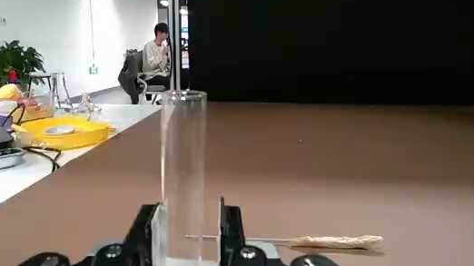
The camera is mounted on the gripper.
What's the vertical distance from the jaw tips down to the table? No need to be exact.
Approximately 121 mm.
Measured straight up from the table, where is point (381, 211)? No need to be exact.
Approximately 0 mm.
